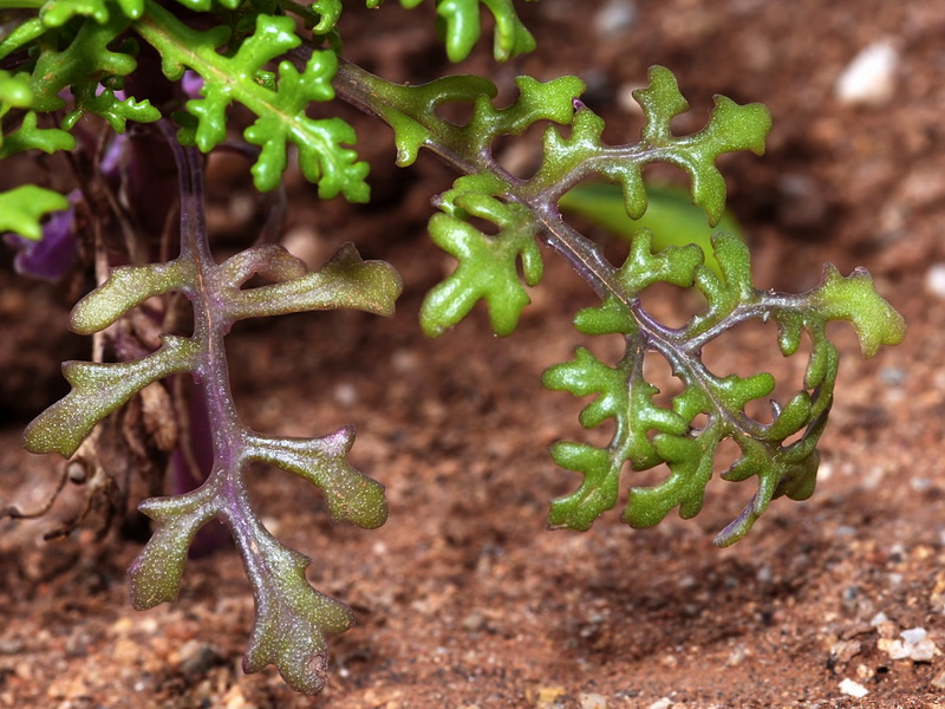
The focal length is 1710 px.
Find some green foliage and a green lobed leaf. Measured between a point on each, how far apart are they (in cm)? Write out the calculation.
Green foliage: at (232, 443), depth ≈ 10.6 cm
Green lobed leaf: at (704, 390), depth ≈ 10.5 cm
Gap in the image plane ≈ 2.9 cm
Depth gap = 10.6 − 10.5 = 0.1 cm
Total distance = √(gap in the image plane² + depth gap²) = √(2.9² + 0.1²) = 2.9 cm
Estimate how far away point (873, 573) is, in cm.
12.5
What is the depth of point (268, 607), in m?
0.103
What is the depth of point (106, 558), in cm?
14.0
